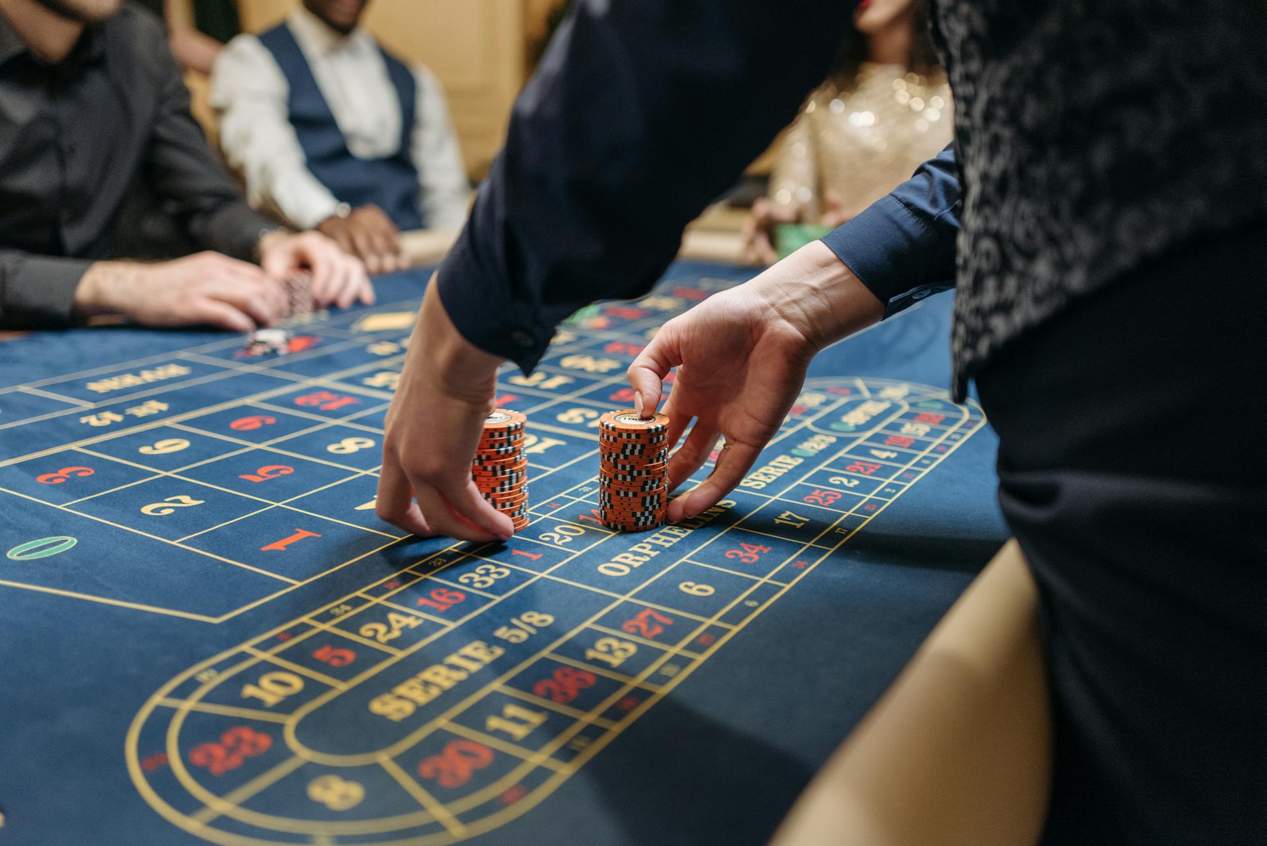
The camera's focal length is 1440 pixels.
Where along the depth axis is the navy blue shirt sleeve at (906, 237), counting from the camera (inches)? 33.5in
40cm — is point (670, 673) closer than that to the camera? no
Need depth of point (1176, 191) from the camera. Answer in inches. 22.2in
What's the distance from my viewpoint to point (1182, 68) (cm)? 56.0cm
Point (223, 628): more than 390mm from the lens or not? yes
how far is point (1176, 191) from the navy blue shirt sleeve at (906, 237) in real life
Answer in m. 0.292m
